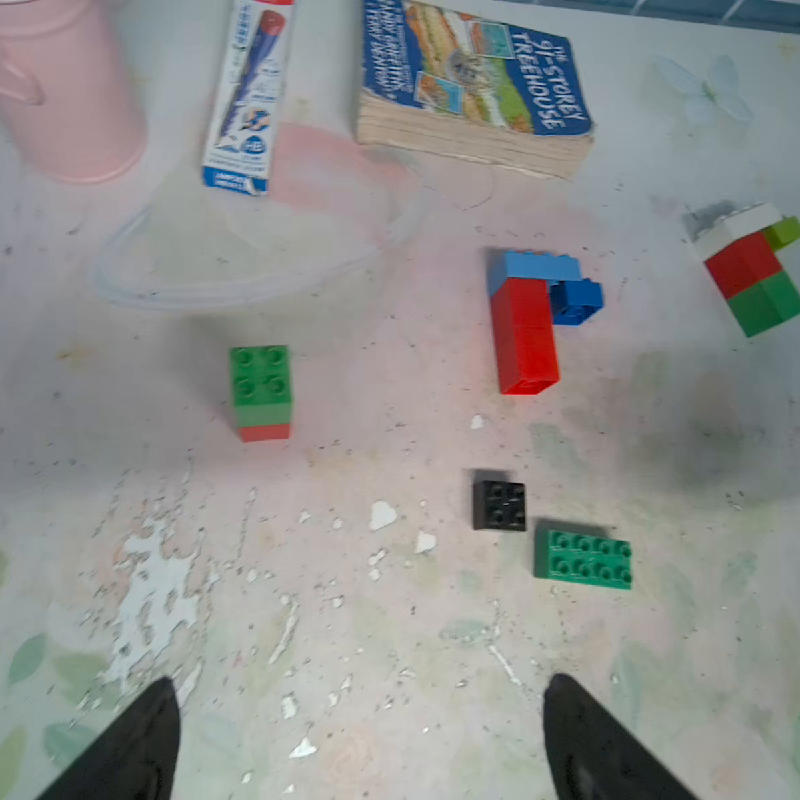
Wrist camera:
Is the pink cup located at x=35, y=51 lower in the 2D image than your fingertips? no
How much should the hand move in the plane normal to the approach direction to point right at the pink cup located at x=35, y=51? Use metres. 0.179 m to the left, then 0.150 m up
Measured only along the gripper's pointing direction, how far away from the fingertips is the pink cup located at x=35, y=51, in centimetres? 24.7 cm
